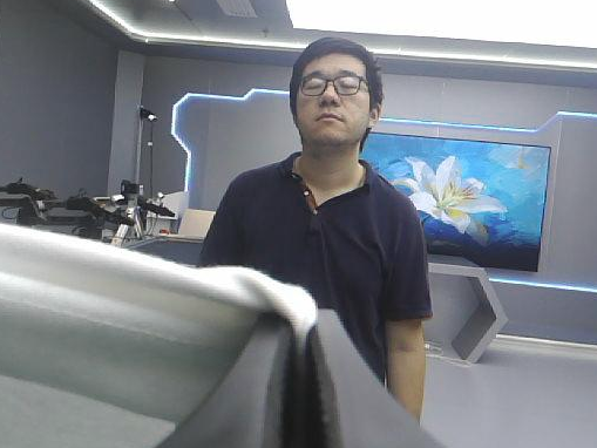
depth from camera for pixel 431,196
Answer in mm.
I'd estimate 4652 mm.
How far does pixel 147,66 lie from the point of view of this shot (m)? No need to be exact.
Close to 4.54 m.
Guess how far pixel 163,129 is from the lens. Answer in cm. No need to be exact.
453 cm from the camera.
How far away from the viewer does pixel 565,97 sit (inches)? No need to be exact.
It's about 171 in away.
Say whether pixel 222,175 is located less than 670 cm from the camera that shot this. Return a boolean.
True
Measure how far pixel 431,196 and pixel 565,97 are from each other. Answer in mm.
Around 1221 mm, point to point.
